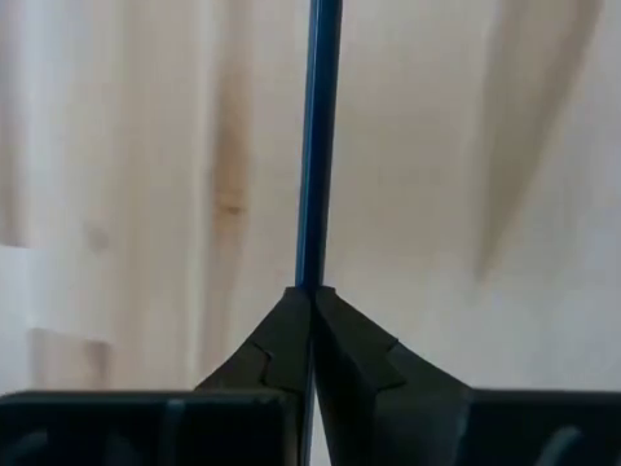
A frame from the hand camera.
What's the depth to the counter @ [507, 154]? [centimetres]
15.1 centimetres
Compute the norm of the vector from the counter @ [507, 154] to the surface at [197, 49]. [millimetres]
121 millimetres
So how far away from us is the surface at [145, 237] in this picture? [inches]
7.0 inches
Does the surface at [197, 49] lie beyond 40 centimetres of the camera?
no
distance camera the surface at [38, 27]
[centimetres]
16.6 centimetres
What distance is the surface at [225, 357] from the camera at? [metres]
0.182 metres
